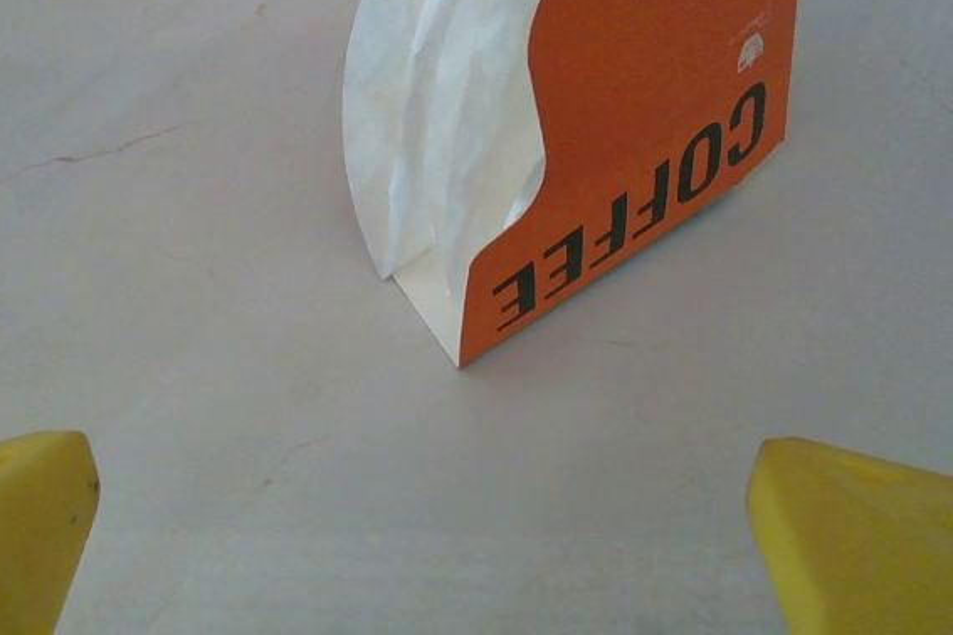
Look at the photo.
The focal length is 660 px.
[request] To stop the filter pack from being pushed sideways into the paper filters, which side of the filter pack should a stopper go on, left or right, as the camera sees it?
[reply] left
[request] If I tell someone standing where the camera is to look right of the filter pack to find the paper filters, is that correct advice?
[reply] no
